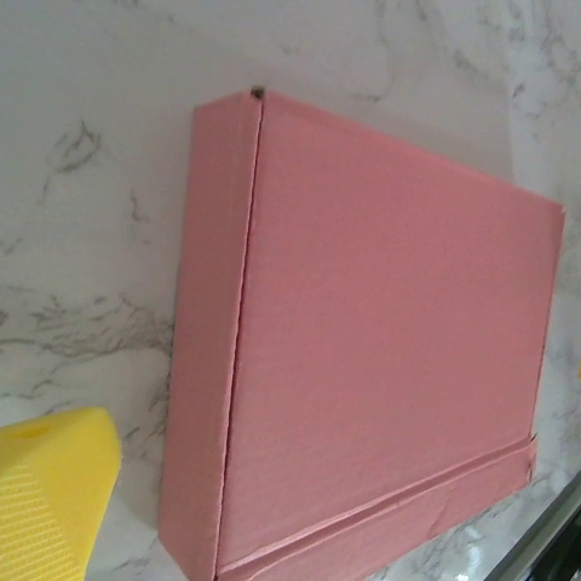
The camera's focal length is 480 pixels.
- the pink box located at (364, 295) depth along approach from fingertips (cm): 6
